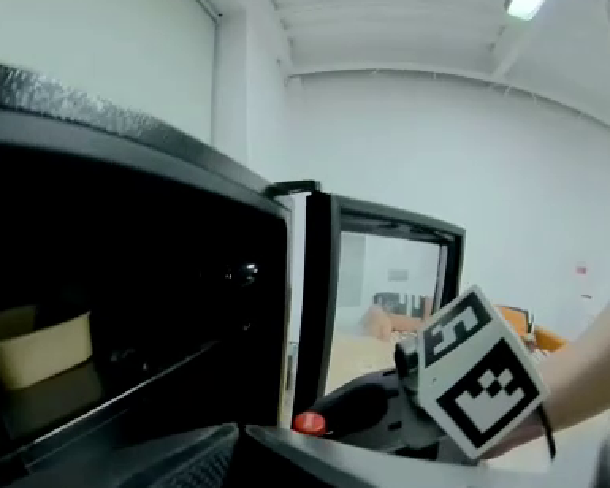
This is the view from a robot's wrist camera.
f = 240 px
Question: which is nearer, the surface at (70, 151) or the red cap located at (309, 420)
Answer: surface at (70, 151)

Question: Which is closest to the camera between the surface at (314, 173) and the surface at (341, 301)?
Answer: surface at (341, 301)

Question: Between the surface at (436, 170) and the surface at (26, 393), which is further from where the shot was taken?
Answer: surface at (436, 170)

